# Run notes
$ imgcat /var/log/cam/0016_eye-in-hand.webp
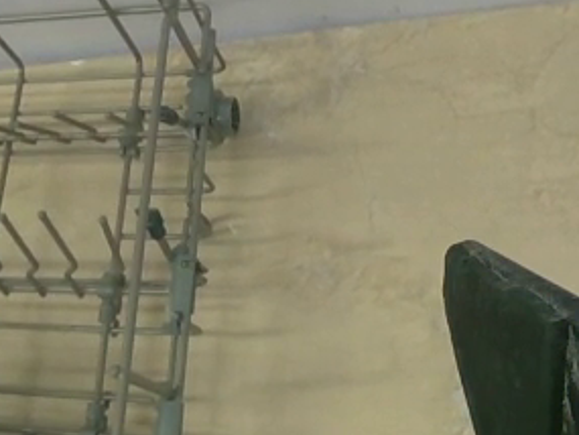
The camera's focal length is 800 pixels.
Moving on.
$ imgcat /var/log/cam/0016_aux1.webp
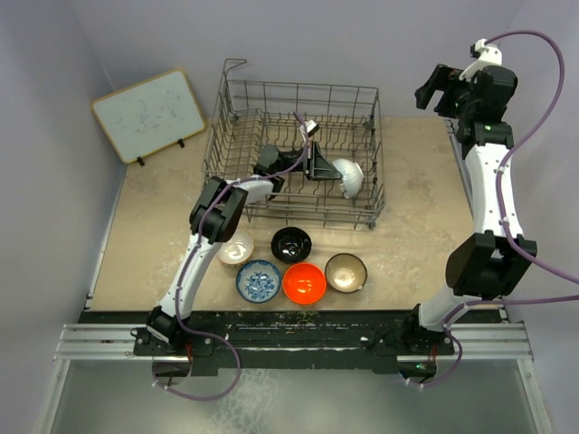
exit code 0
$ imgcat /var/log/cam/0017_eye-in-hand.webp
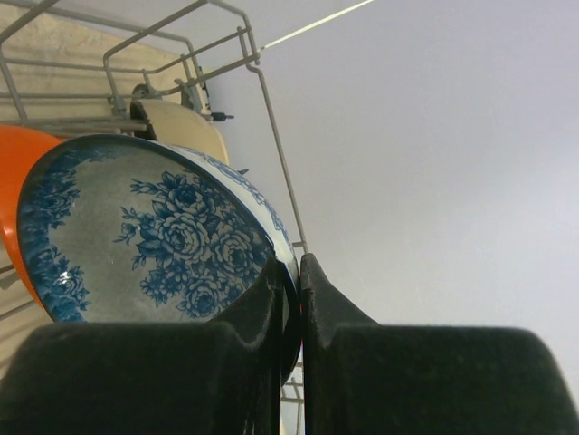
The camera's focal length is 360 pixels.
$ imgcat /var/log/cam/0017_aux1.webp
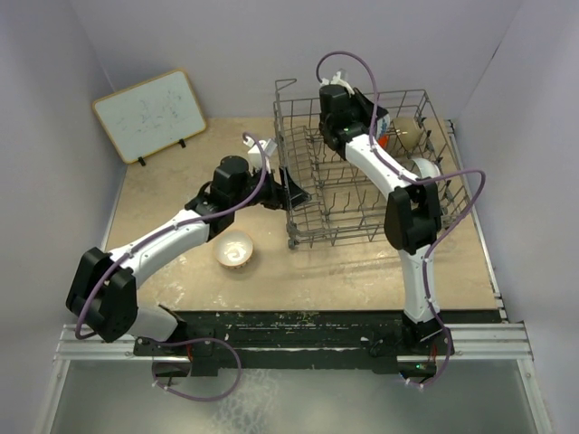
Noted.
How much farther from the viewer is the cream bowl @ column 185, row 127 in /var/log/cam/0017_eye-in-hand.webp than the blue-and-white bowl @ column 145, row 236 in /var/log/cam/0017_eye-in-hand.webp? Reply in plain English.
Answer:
115 millimetres.
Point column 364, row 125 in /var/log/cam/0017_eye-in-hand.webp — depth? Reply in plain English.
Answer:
The camera is 476 millimetres from point column 364, row 125 in /var/log/cam/0017_eye-in-hand.webp.
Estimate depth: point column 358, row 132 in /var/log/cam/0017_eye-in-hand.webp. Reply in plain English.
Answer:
480 millimetres from the camera.
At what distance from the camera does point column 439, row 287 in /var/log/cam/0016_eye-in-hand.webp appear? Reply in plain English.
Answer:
It's roughly 488 millimetres from the lens.
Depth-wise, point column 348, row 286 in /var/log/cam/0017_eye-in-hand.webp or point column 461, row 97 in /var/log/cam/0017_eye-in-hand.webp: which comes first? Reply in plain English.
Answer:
Should be point column 461, row 97 in /var/log/cam/0017_eye-in-hand.webp.
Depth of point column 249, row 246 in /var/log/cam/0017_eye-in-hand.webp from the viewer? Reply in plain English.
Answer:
I'd say 153 millimetres.
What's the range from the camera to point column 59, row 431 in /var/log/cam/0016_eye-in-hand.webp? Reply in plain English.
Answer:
Point column 59, row 431 in /var/log/cam/0016_eye-in-hand.webp sits about 487 millimetres away.
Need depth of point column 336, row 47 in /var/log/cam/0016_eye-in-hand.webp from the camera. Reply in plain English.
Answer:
About 553 millimetres.
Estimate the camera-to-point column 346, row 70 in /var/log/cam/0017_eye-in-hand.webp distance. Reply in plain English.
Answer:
Its depth is about 473 millimetres.
